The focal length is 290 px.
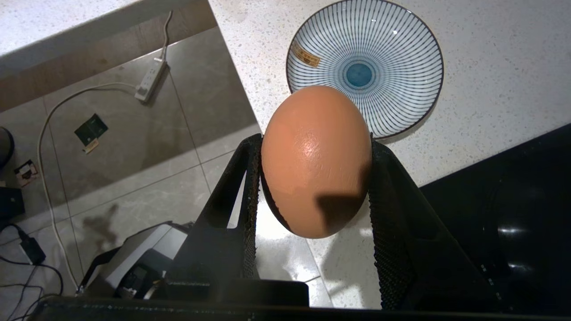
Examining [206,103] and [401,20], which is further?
[206,103]

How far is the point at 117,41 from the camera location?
1.421 m

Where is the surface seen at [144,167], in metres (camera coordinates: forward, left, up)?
(1.277, 0.629, -0.029)

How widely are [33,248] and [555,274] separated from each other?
5.539 ft

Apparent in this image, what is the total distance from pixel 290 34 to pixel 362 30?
0.308 feet

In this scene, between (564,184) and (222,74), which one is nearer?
(564,184)

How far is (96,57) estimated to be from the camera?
1418 millimetres

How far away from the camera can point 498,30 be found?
14.30 inches

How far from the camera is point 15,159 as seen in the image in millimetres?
1335

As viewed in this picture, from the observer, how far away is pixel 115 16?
0.419 metres

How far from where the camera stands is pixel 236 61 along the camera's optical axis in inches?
15.02

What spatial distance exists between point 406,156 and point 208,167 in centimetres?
103.4

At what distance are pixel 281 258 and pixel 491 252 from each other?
0.903 metres

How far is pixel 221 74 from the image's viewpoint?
1341mm

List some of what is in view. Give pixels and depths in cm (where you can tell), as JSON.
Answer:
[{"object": "brown egg", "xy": [316, 161]}, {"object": "striped plate", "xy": [401, 54], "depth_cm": 35.1}]

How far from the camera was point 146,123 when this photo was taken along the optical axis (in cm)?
131.8

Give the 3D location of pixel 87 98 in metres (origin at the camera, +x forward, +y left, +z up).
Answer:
(1.371, 0.953, 0.302)
